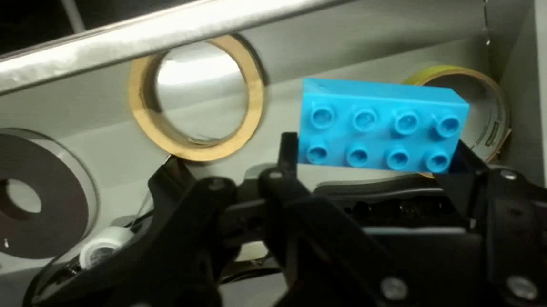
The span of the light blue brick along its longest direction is 7 cm.
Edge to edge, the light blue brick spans 4 cm.
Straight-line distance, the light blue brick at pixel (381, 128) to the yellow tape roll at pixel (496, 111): 15 cm.
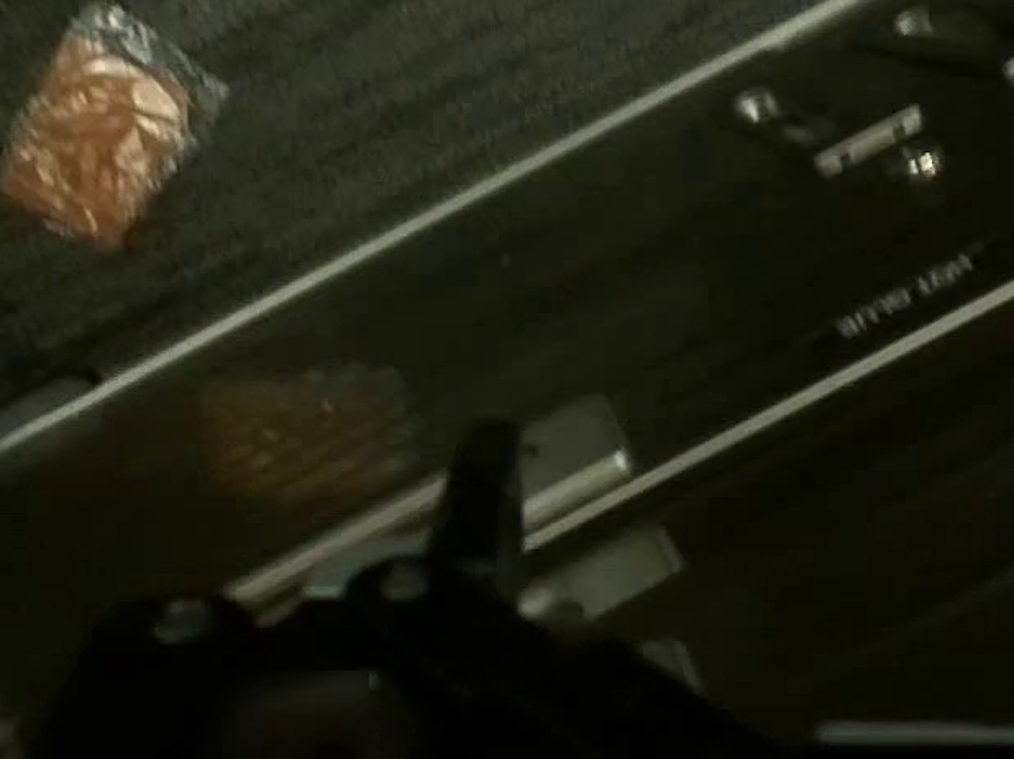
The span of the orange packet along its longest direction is 19 cm.
